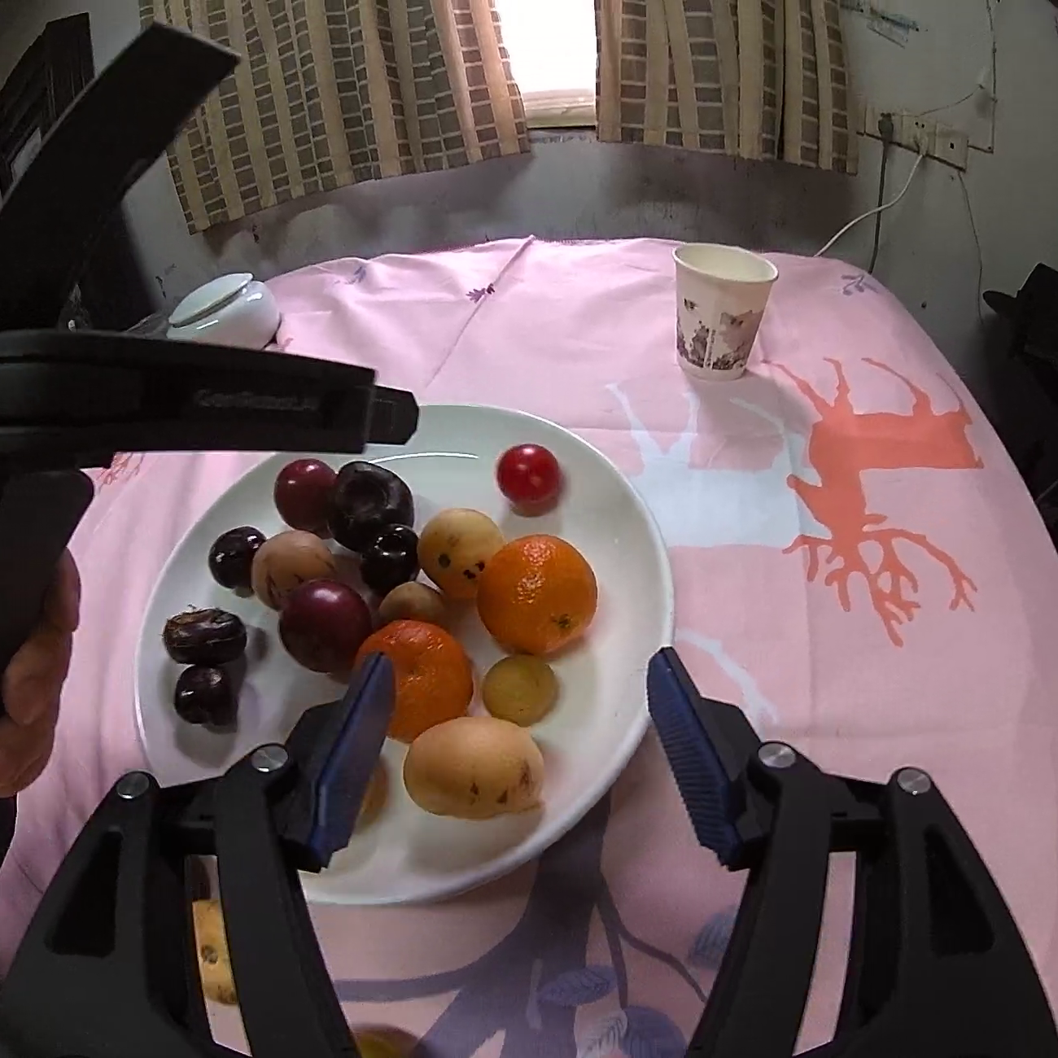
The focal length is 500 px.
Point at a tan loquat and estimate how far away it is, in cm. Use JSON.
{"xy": [473, 770], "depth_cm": 13.8}
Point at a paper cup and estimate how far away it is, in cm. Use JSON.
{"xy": [722, 313], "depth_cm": 27.9}
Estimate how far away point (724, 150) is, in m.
0.589
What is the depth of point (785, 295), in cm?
39.2
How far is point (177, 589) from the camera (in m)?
0.222
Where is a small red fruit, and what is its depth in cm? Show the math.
Position in the image: (528, 477)
Edge pixels: (497, 476), (561, 476)
Size in the image = 561 − 497 = 64 px
Actual size ≈ 3.1 cm
Depth = focal length × actual size ÷ size in the image = 500 × 3.1 ÷ 64 = 24.2 cm
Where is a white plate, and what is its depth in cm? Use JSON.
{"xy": [636, 521], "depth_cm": 21.0}
